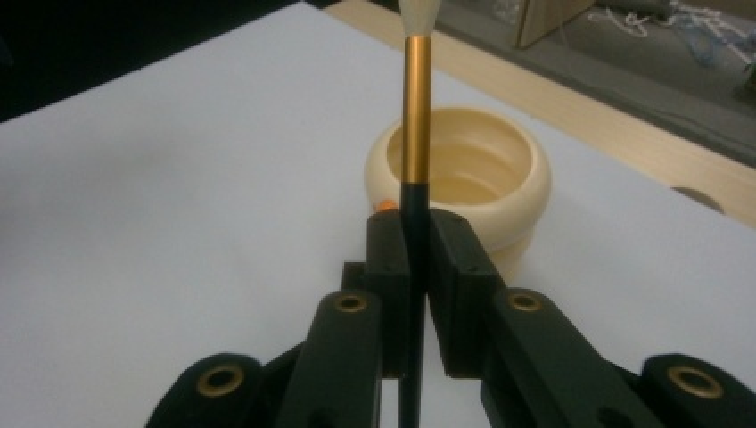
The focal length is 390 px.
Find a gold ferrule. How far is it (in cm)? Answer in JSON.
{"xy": [416, 118], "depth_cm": 8.3}
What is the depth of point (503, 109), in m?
0.388
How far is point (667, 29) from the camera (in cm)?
174.6
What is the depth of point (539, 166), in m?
0.203
